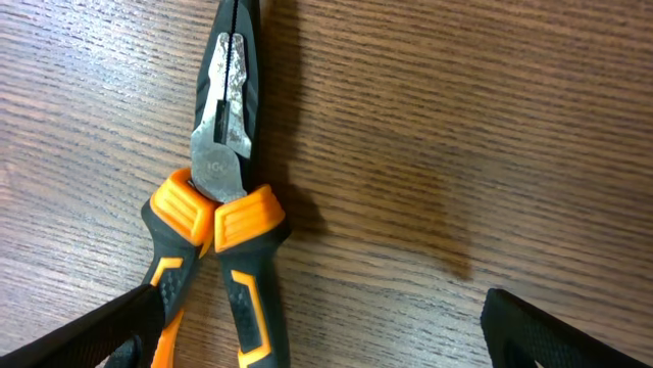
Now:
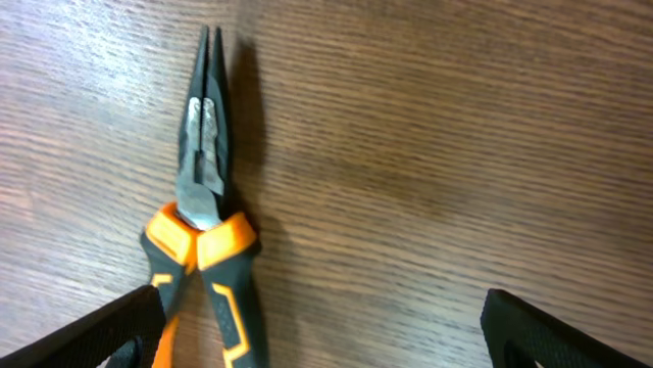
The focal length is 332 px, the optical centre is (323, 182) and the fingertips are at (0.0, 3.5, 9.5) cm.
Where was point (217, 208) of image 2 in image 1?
[241, 175]
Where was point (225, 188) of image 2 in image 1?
[252, 152]
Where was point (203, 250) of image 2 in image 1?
[222, 228]
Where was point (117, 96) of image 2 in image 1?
[115, 47]
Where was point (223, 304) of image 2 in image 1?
[243, 296]
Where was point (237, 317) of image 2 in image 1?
[258, 312]
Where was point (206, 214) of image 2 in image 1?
[227, 182]
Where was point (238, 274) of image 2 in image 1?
[262, 260]
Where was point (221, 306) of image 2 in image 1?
[240, 297]
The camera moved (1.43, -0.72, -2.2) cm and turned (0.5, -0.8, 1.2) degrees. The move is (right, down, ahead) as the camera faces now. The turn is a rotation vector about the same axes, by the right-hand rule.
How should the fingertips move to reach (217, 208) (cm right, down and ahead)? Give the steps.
In image 1: (241, 175)
Lens distortion: small
With the camera's turn undone = (241, 175) rotated by (-0.5, 0.8, -1.2) degrees = (246, 180)
Shift in x = 246 - 217 = 29 px
Pixels from centre = 246 - 323 = -77 px
Depth = (focal length * move right - pixels from centre * move ahead) / shift = (332 * 1.43 - (-77) * (-2.2)) / 29 = (474.76 - 169.4) / 29 = 305.36 / 29 = 10.5 cm
Right of the camera = (x - centre x) * depth / focal length = (217 - 323) * 10.5 / 332 = -3.4 cm
Down from the camera = (y - centre y) * depth / focal length = (208 - 182) * 10.5 / 332 = 0.8 cm
From the fingertips = (right, down, depth) - fingertips = (-3.4, 0.8, 10.5) - (0.0, 3.5, 9.5) = (-3.4, -2.7, 1.0) cm
Would the fingertips close on that exact spot? no
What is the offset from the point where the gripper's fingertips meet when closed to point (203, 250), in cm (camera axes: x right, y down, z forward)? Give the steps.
In image 1: (222, 228)
Lens distortion: small
With the camera's turn undone = (222, 228) rotated by (-0.5, 0.8, -1.2) degrees = (228, 233)
Shift in x = 228 - 203 = 25 px
Pixels from centre = 228 - 323 = -95 px
Depth = (focal length * move right - pixels from centre * move ahead) / shift = (332 * 1.43 - (-95) * (-2.2)) / 25 = (474.76 - 209) / 25 = 265.76 / 25 = 10.6 cm
Right of the camera = (x - centre x) * depth / focal length = (203 - 323) * 10.6 / 332 = -3.8 cm
Down from the camera = (y - centre y) * depth / focal length = (250 - 182) * 10.6 / 332 = 2.2 cm
From the fingertips = (right, down, depth) - fingertips = (-3.8, 2.2, 10.6) - (0.0, 3.5, 9.5) = (-3.8, -1.3, 1.1) cm
Would the fingertips close on that exact spot? no
